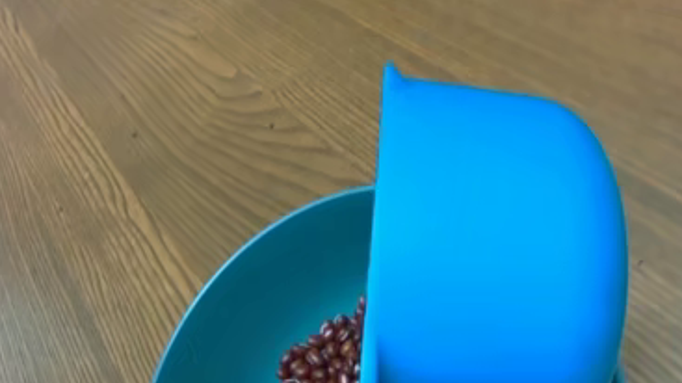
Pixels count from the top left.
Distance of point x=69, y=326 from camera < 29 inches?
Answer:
Yes.
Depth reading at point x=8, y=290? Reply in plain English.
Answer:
Approximately 18.4 inches.
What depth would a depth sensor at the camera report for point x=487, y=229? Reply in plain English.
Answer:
Its depth is about 3.9 inches.
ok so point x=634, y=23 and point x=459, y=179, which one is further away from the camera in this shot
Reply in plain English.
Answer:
Point x=634, y=23 is further.
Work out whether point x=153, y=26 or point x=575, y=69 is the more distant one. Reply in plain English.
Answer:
Point x=153, y=26 is the farther one.
